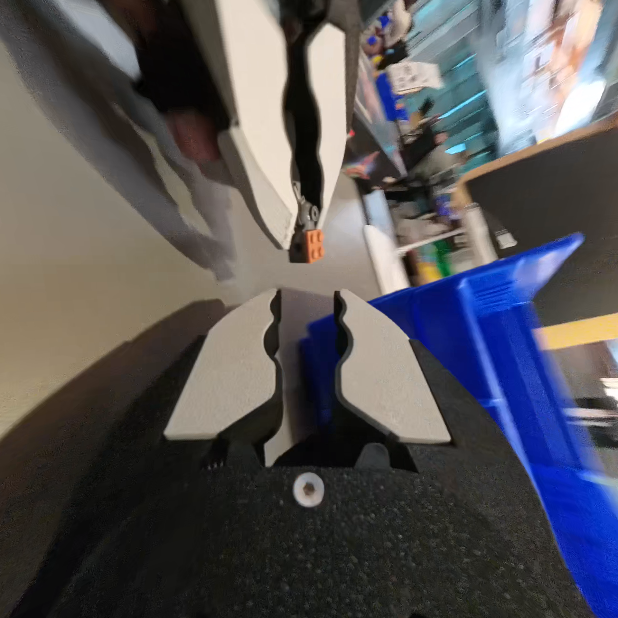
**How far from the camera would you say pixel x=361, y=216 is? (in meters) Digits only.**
0.472

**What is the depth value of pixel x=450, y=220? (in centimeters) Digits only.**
474.3

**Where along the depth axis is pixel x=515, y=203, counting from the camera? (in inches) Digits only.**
17.7

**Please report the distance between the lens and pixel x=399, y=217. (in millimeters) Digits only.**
4974

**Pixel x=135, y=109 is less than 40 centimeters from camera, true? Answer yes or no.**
yes

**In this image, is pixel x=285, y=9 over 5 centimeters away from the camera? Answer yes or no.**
yes

